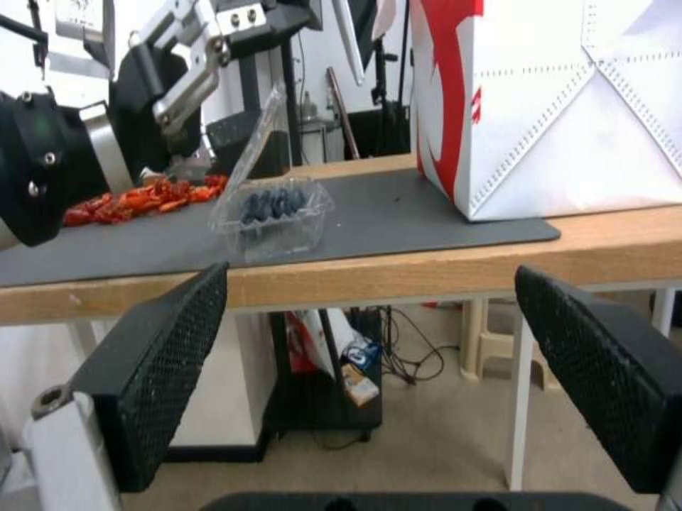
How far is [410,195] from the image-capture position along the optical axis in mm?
457

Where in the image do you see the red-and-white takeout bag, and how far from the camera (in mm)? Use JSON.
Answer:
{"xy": [554, 106], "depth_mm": 292}

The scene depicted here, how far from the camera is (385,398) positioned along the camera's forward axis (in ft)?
4.62

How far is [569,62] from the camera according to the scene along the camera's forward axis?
283 millimetres

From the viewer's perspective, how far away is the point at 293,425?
4.083 feet

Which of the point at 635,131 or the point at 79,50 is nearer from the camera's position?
the point at 79,50

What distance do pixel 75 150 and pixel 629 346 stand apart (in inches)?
9.78

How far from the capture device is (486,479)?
108.8 cm

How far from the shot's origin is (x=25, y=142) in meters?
0.18

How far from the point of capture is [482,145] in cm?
30.5

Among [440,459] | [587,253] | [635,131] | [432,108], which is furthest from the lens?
[440,459]

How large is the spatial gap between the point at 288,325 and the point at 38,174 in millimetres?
1245

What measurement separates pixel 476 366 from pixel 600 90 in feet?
4.38

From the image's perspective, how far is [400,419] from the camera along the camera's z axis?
1.31 metres

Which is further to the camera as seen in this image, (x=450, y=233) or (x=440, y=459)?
(x=440, y=459)

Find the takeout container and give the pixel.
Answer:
(280, 217)

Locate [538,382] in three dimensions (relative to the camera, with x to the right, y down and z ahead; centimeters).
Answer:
(80.3, 37.9, 142.2)

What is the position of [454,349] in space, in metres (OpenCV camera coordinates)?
(0.528, 0.323, 1.652)

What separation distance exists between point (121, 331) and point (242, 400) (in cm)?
119.0
